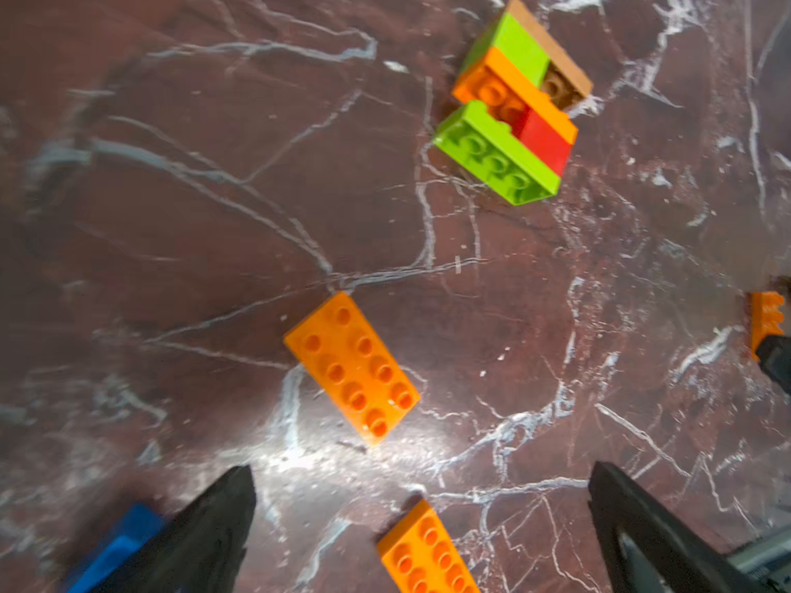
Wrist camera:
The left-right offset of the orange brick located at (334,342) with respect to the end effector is 37mm left.
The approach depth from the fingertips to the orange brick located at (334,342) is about 62mm.
